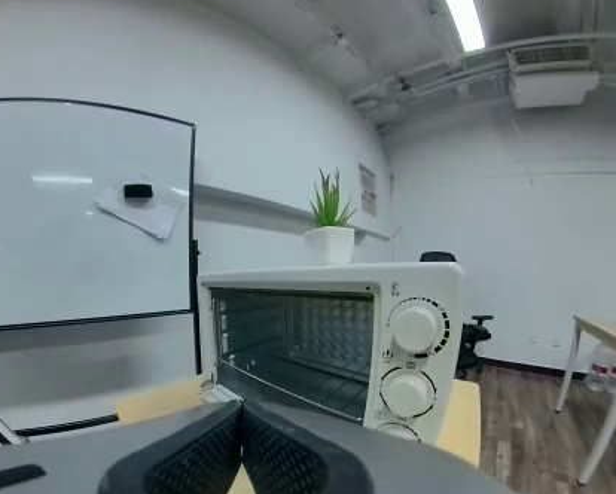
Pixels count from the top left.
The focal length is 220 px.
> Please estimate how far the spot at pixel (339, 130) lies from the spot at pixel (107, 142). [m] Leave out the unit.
2.12
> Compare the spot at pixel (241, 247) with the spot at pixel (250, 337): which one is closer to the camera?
spot at pixel (250, 337)
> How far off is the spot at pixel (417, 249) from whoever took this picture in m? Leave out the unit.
2.86
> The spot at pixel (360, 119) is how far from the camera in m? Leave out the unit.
2.75
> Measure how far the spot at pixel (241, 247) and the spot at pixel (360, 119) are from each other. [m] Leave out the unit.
2.34
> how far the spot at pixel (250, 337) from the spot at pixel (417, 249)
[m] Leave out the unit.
2.84
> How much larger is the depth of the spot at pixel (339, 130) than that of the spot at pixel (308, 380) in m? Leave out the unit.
1.86
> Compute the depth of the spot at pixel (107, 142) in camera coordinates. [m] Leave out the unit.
0.63
